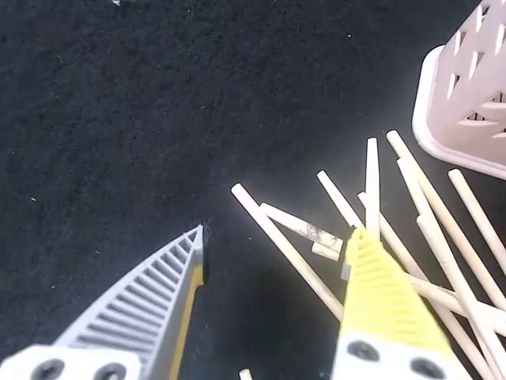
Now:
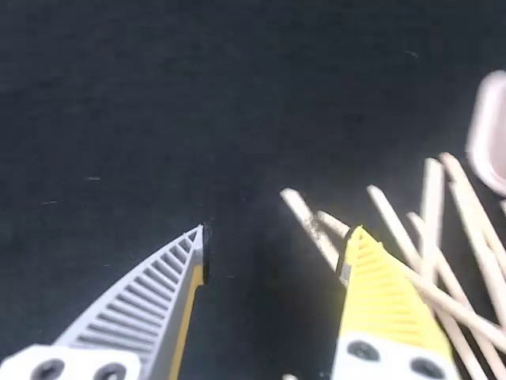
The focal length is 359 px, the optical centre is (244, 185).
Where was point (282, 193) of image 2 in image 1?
[233, 189]
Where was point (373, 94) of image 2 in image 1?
[313, 81]
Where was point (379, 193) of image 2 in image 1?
[327, 178]
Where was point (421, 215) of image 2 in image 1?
[368, 194]
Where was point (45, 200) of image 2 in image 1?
out of view
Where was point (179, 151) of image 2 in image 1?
[124, 158]
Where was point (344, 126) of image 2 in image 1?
[287, 115]
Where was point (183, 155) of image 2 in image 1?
[129, 162]
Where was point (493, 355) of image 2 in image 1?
[450, 323]
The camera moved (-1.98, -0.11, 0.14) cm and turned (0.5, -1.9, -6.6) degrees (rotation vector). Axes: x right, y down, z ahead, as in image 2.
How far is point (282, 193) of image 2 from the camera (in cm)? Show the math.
Same point in image 1: (233, 189)
Lens distortion: small
With the camera's turn undone = (233, 189) rotated by (-0.5, 1.9, 6.6) degrees = (244, 192)
Disparity in x = 244 - 282 = -38 px
Pixels from centre = 244 - 244 = 0 px
Depth = (focal length · move right - pixels from centre · move ahead) / disparity = (359 · (-1.98) - 0 · 0.14) / (-38) = (-710.82 - 0) / (-38) = -710.82 / (-38) = 18.7 cm
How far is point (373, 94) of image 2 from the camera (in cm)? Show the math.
Same point in image 1: (313, 81)
Lens distortion: small
With the camera's turn undone = (313, 81) rotated by (-0.5, 1.9, 6.6) degrees = (337, 93)
Disparity in x = 337 - 373 = -36 px
Pixels from centre = 337 - 244 = 93 px
Depth = (focal length · move right - pixels from centre · move ahead) / disparity = (359 · (-1.98) - 93 · 0.14) / (-36) = (-710.82 - 13.02) / (-36) = -723.84 / (-36) = 20.1 cm
